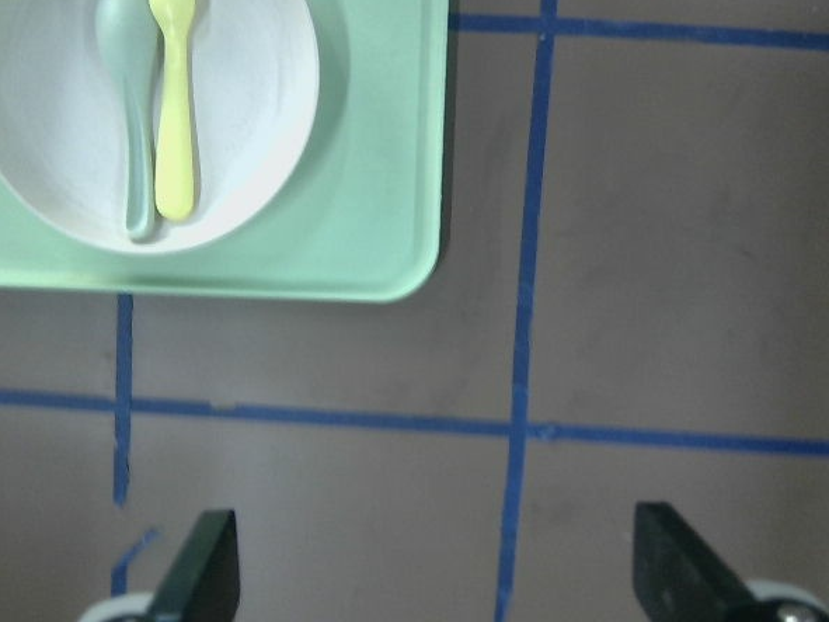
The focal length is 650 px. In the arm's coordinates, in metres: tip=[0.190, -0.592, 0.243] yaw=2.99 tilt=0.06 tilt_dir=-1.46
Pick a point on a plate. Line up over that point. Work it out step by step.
Plate: at (45, 108)
Going straight down, the gripper lands at: (412, 363)
Error right in the image ≈ -0.214 m
Error up in the image ≈ 0.156 m
Image right, in the arm's axes = (cos(yaw), sin(yaw)) = (cos(2.99), sin(2.99)) = (-0.989, 0.151)
Image up, in the arm's axes = (-sin(yaw), cos(yaw)) = (-0.151, -0.989)
Move = error right × image right + error up × image up = -0.214 × (-0.989, 0.151) + 0.156 × (-0.151, -0.989) = (0.188, -0.187) m
New position = tip + move = (0.190, -0.592) + (0.188, -0.187) = (0.378, -0.779) m
Length of the move = √(0.188² + (-0.187)²) = 0.265 m
Lined up before moving (within 0.02 m)? 0.265 ≥ 0.02, so no
